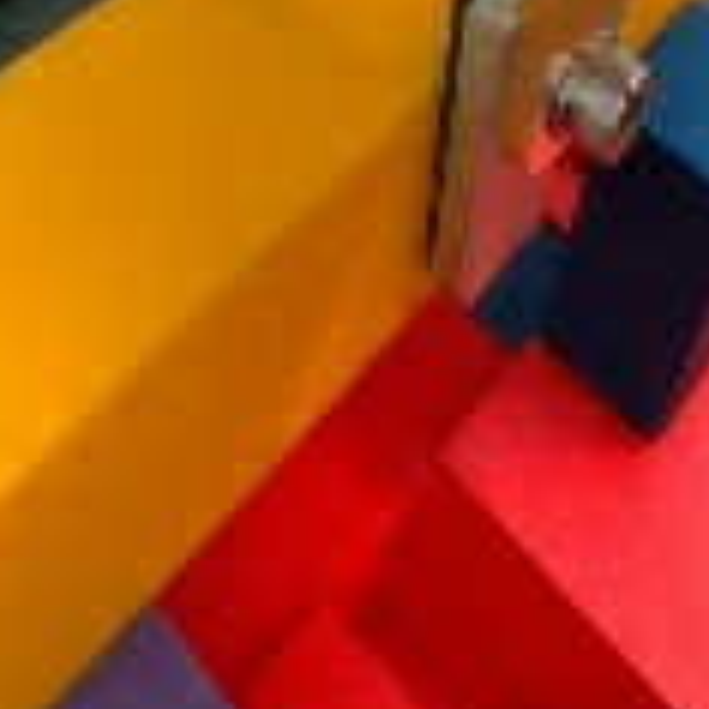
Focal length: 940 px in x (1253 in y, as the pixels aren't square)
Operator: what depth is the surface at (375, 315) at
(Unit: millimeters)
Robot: 130 mm
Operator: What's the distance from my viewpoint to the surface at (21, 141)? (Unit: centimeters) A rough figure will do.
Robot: 10 cm
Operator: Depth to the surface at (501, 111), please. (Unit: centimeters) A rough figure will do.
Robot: 11 cm
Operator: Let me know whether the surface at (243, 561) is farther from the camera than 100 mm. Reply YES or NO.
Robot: YES
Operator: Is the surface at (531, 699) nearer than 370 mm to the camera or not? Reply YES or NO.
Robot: YES
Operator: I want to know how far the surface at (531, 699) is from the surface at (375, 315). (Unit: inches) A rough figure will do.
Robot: 4 in
